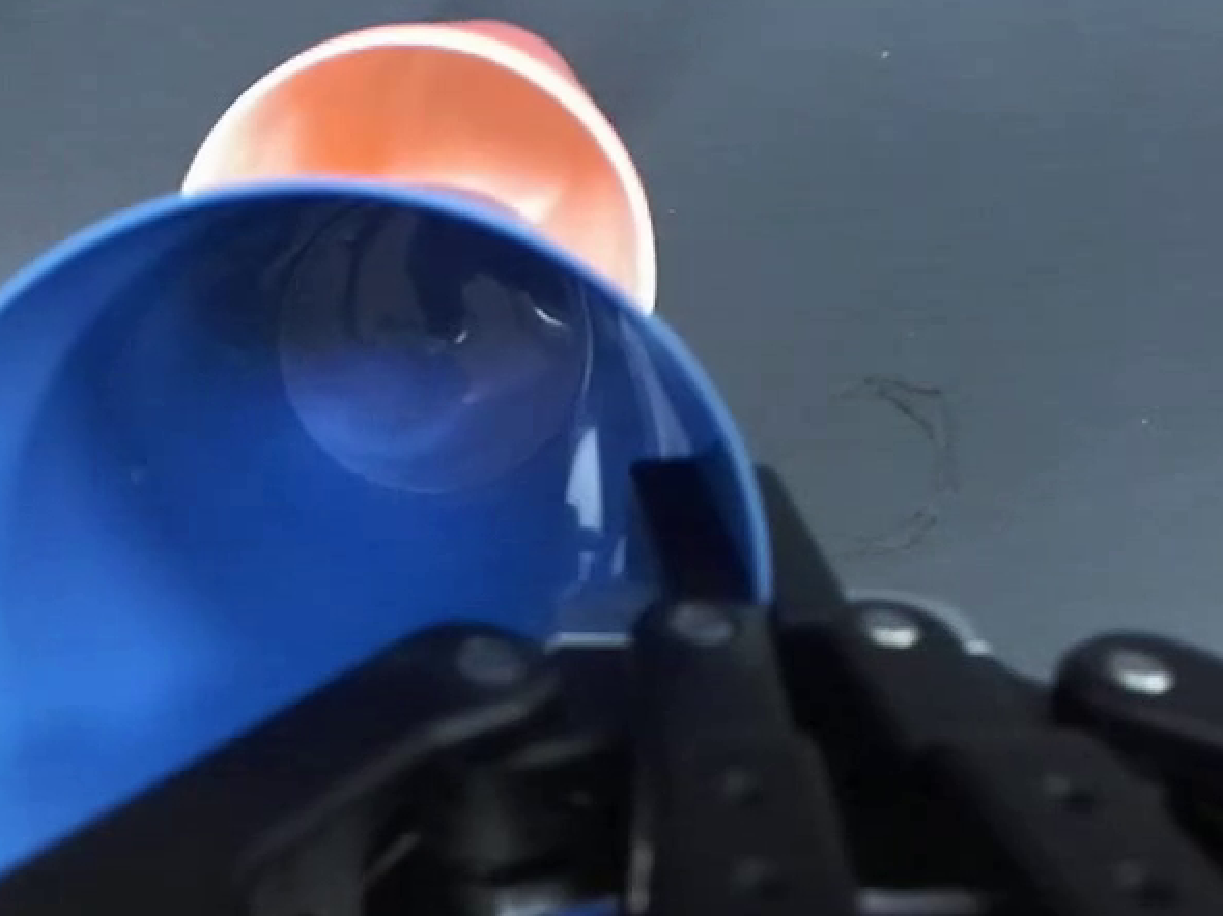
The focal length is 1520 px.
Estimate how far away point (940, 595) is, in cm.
46.4
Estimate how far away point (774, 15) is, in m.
0.413
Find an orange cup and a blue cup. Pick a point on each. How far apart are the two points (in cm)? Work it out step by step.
Orange cup: pixel (423, 102), depth ≈ 28.8 cm
Blue cup: pixel (166, 469), depth ≈ 22.2 cm
Gap across the image ≈ 7.6 cm
Depth gap = 28.8 - 22.2 = 6.6 cm
Straight-line distance = √(gap across the image² + depth gap²) = √(7.6² + 6.6²) = 10.1 cm
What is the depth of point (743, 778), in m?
0.099
